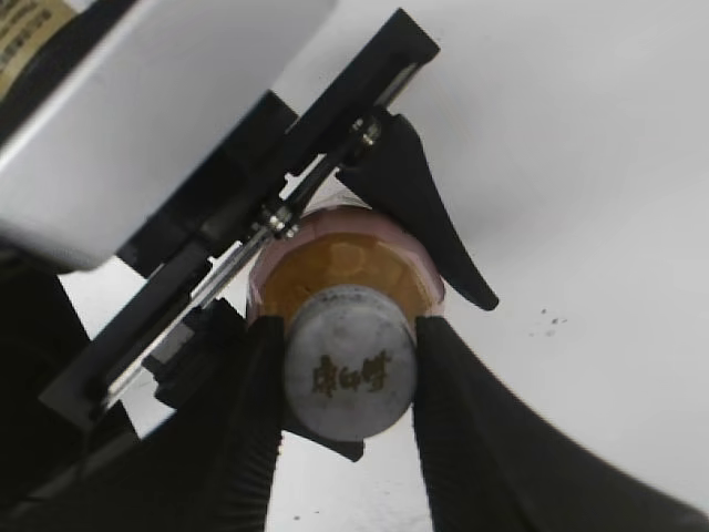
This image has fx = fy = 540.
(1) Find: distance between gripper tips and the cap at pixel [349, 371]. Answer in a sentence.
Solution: I'd put it at 11 millimetres.
